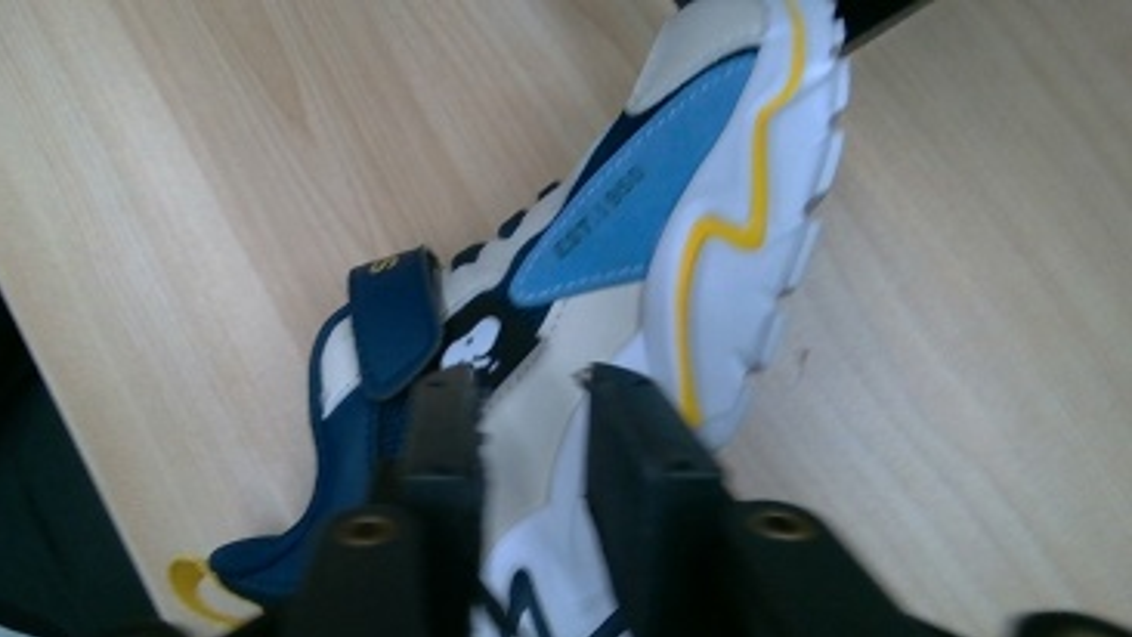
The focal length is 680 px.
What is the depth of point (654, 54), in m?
0.158
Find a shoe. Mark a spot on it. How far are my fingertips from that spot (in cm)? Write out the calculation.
Where the fingertips would meet: pixel (528, 410), depth ≈ 11.2 cm
Shoe: pixel (638, 276), depth ≈ 13.5 cm
Ahead = object depth − fingertip depth = 13.5 − 11.2 = 2.3 cm
Right of the fingertips ≈ 2.4 cm
Down from the fingertips ≈ -2.5 cm
Total distance = √(ahead² + right² + down²) = √(2.3² + 2.4² + (-2.5)²) = 4.2 cm
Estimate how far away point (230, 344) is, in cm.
22.7
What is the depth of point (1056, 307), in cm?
20.8
